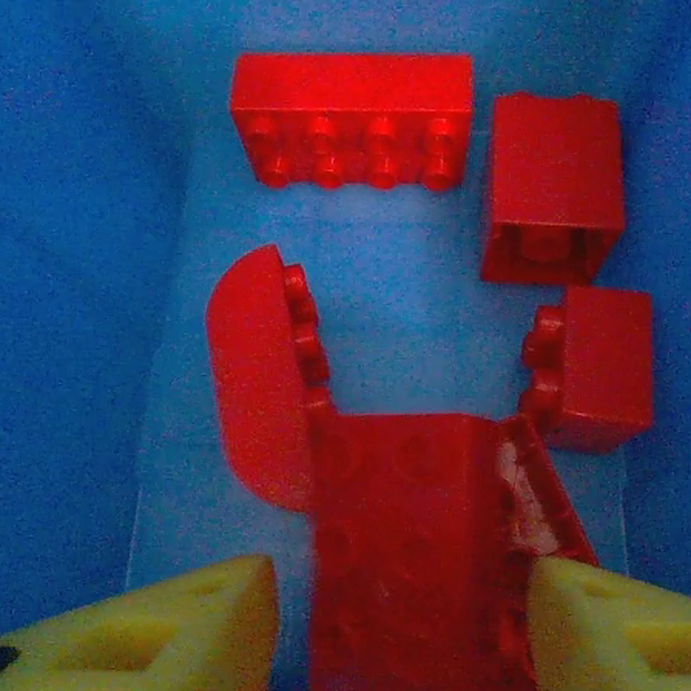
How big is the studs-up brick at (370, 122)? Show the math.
Physical span ≈ 6.3 cm
Endpoints: (235, 122), (469, 122)
Span in pixels = 469 − 235 = 234 px
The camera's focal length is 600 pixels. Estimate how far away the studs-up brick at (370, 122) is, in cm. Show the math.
Distance = focal length × physical span / span in pixels = 600 × 6.3 / 234 = 16.2 cm
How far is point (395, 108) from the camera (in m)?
0.154
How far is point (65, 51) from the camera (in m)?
0.123
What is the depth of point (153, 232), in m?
0.163
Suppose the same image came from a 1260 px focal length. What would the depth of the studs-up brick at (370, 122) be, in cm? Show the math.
Distance = focal length × physical span / span in pixels = 1260 × 6.3 / 234 = 33.9 cm
